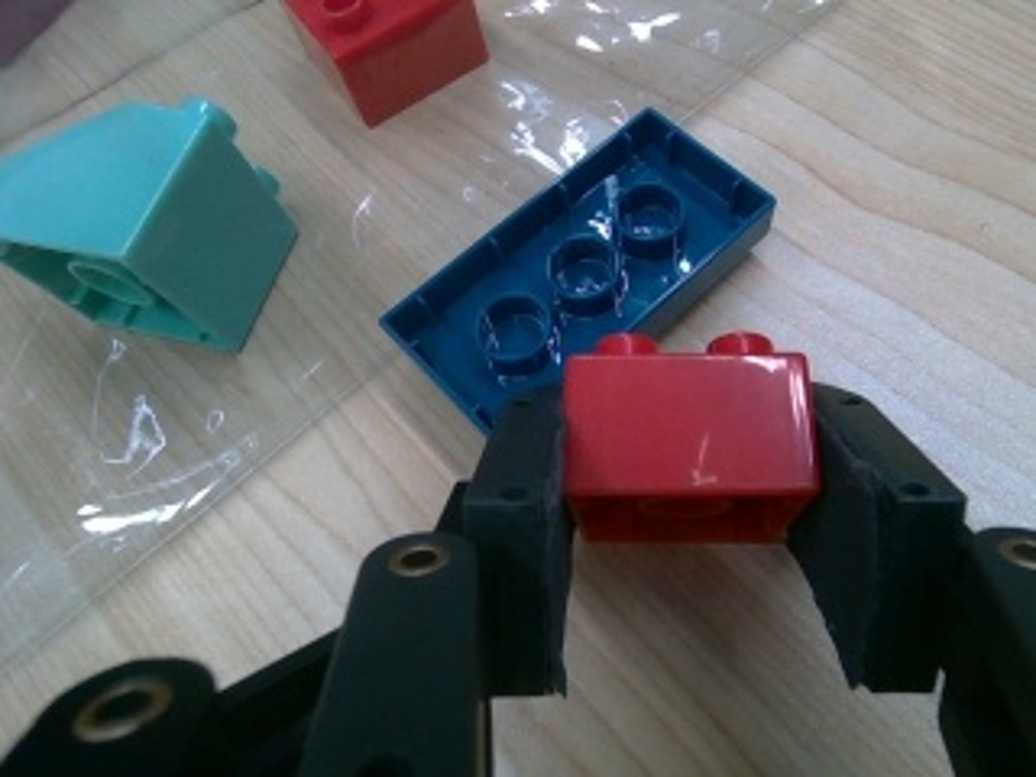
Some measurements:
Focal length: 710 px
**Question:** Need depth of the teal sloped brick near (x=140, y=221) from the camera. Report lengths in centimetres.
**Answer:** 10 cm

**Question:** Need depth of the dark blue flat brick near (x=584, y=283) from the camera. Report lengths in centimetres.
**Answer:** 12 cm

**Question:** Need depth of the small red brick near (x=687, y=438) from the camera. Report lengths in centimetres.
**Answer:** 8 cm

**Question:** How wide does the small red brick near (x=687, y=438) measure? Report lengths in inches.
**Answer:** 1 in

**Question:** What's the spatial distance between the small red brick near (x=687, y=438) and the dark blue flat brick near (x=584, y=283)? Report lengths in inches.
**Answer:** 2 in

